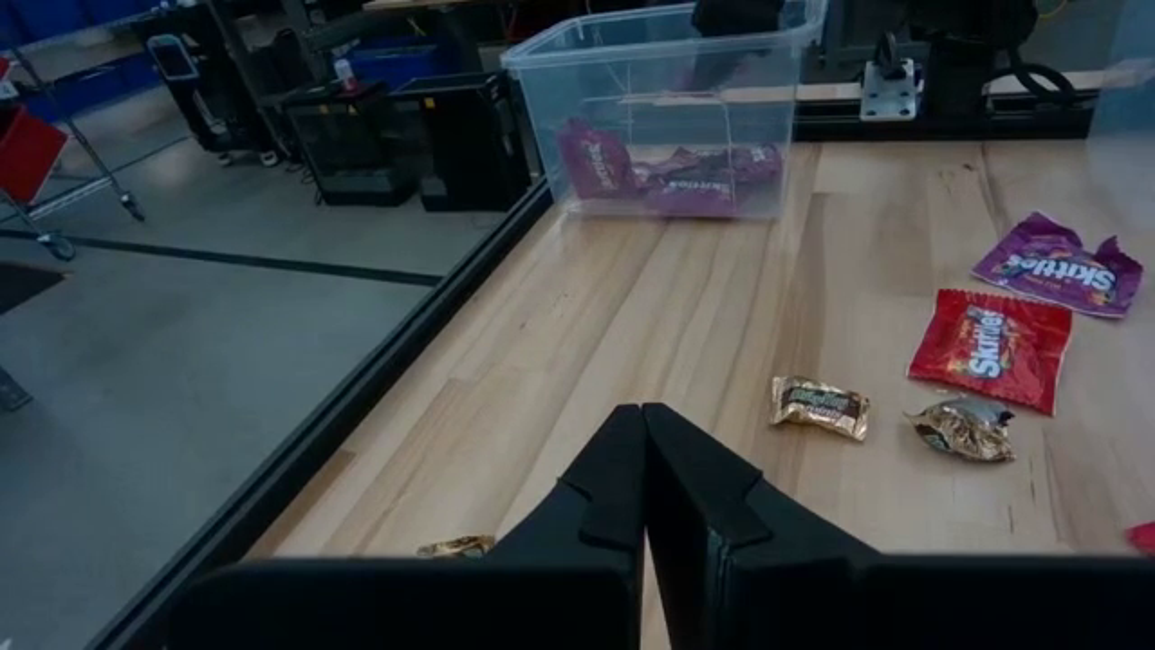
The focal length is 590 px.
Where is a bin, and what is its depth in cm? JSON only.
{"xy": [659, 102], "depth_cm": 46.0}
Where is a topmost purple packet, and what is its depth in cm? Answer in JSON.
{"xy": [1040, 264], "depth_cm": 38.8}
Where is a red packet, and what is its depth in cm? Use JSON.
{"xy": [997, 336], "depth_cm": 33.6}
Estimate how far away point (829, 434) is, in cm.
31.9
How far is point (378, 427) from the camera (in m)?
0.386
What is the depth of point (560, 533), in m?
0.061
